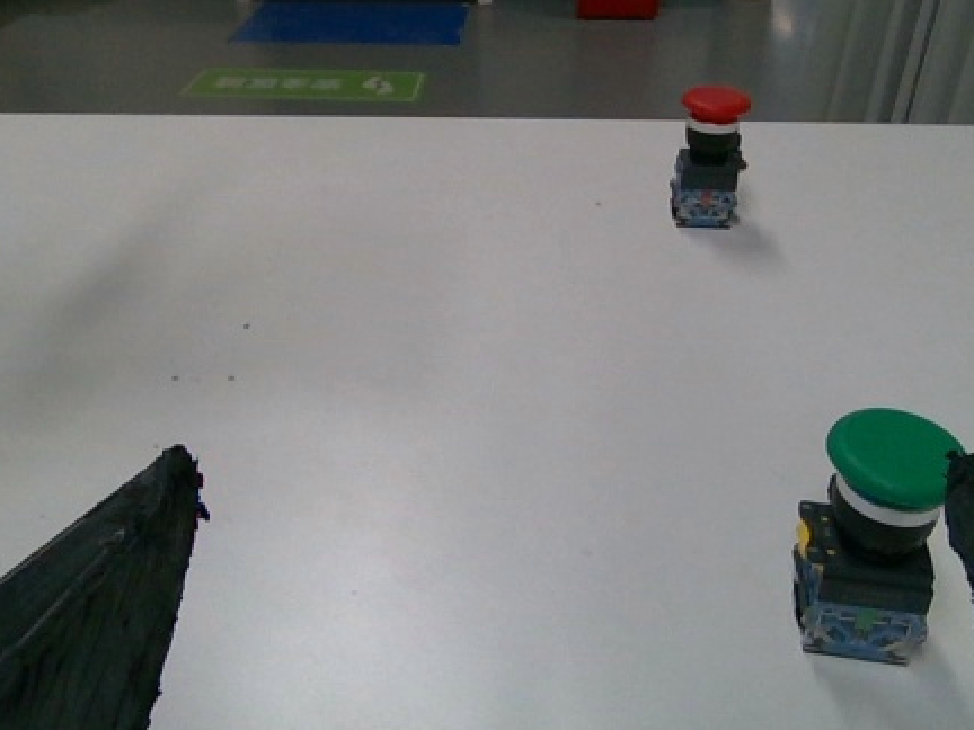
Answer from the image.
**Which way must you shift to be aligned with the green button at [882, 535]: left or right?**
right

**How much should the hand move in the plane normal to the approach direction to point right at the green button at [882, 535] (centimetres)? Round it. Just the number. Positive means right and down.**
(10, 11)

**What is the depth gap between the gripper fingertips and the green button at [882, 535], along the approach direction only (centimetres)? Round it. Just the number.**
10

